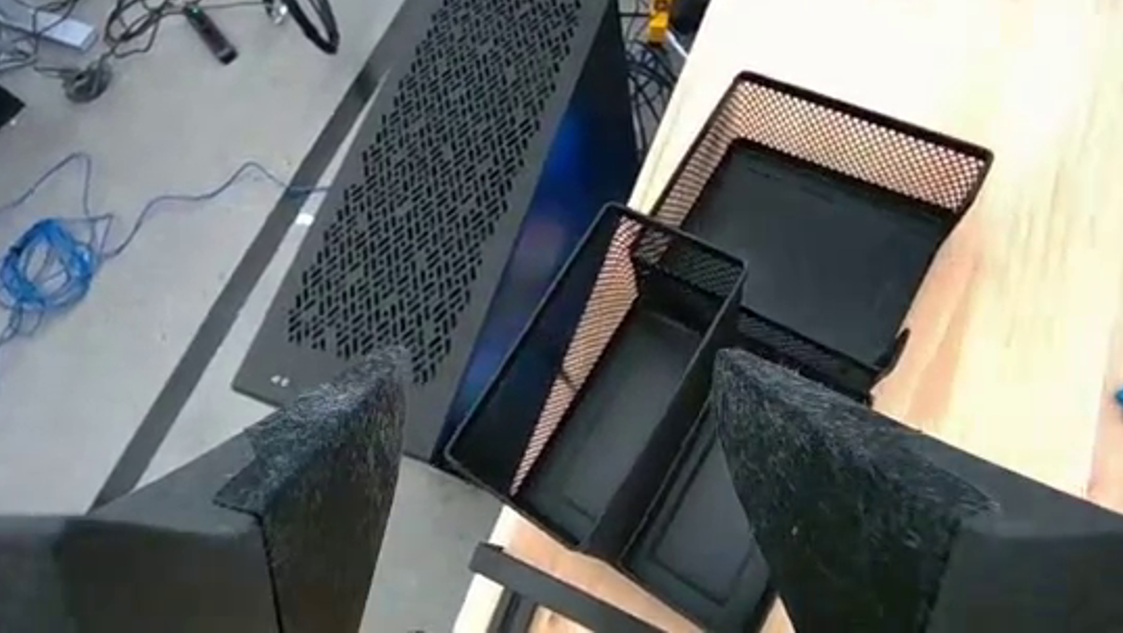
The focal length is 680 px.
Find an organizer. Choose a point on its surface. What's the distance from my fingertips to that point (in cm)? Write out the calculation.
Where the fingertips would meet: pixel (567, 382), depth ≈ 11.0 cm
Organizer: pixel (570, 435), depth ≈ 44.5 cm
Ahead = object depth - fingertip depth = 44.5 - 11.0 = 33.5 cm
Right of the fingertips ≈ 3.4 cm
Down from the fingertips ≈ 9.4 cm
Straight-line distance = √(ahead² + right² + down²) = √(33.5² + 3.4² + 9.4²) = 35.0 cm
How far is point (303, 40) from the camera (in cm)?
173.1
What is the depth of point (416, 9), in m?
1.694
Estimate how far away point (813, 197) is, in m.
0.452
